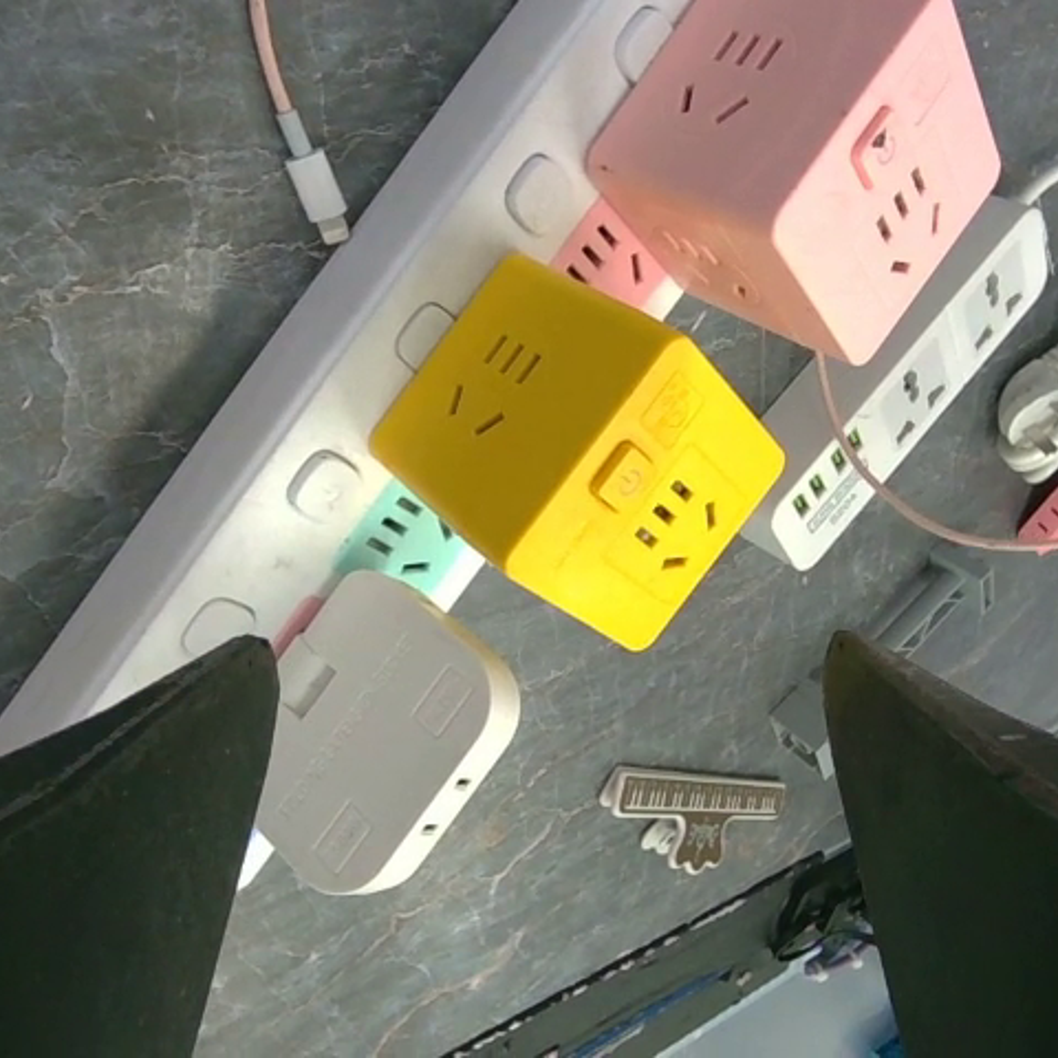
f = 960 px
> To stack the pink cube at (801, 155) on top of the yellow cube at (580, 452), which way across the picture must the pink cube at (801, 155) be moved, left or right? Return JSON.
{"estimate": "left"}
> Dragging a cursor across the photo from the left edge to the right edge, which would it pass first, the yellow cube at (580, 452) or the pink cube at (801, 155)? Return JSON.
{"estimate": "the yellow cube"}
